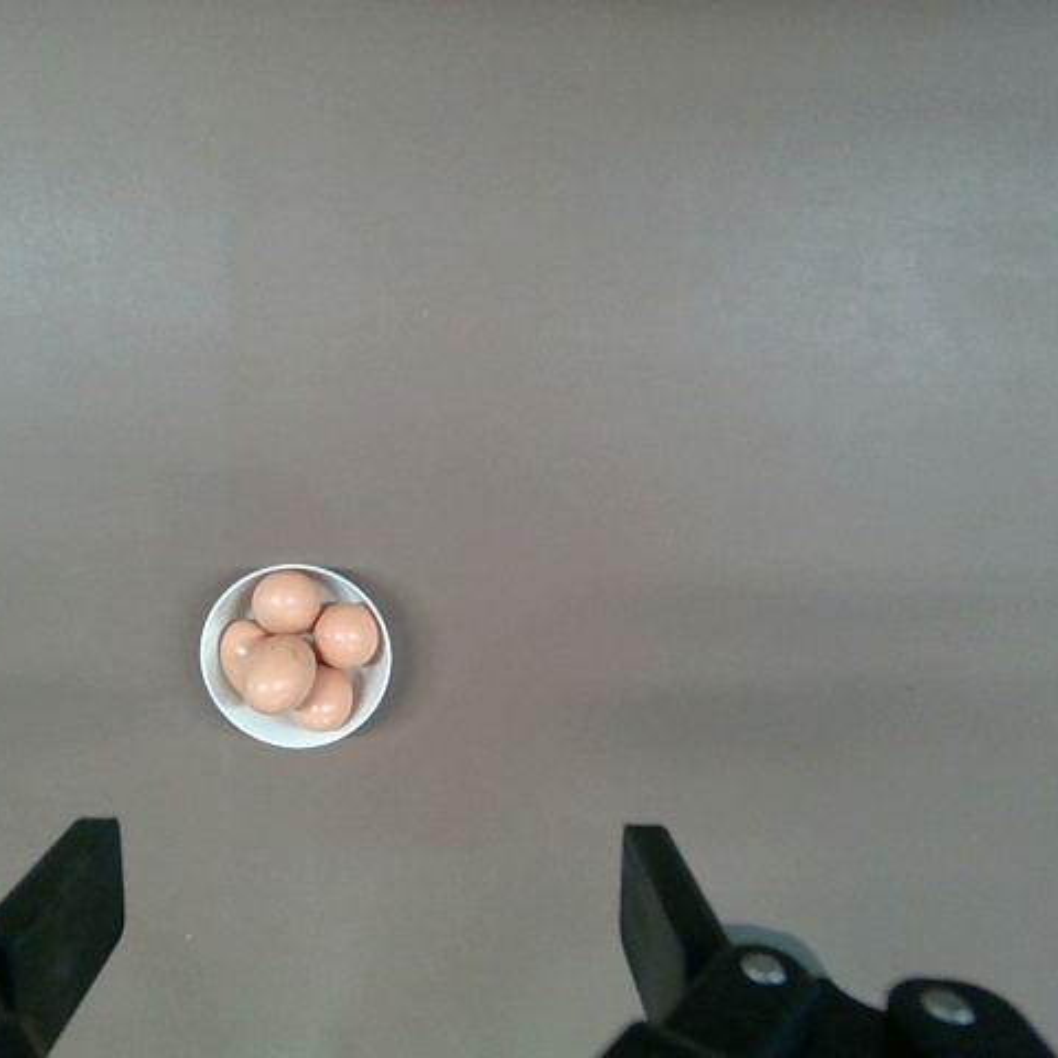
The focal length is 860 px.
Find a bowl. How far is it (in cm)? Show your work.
Position in the image: (285, 732)
Edge pixels: (201, 656), (391, 656)
Apparent size = 391 - 201 = 190 px
Real size ~ 12.0 cm
Distance = focal length * real size / apparent size = 860 * 12.0 / 190 = 54.3 cm
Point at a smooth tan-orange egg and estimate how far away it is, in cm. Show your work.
Position in the image: (325, 710)
Edge pixels: (312, 729), (345, 672)
Apparent size = sqrt((345 - 312)**2 + (729 - 672)**2) = 66 px
Real size ~ 4.1 cm
Distance = focal length * real size / apparent size = 860 * 4.1 / 66 = 53.4 cm
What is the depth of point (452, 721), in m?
0.587
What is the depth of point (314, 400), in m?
0.551
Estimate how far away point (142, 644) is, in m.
0.577
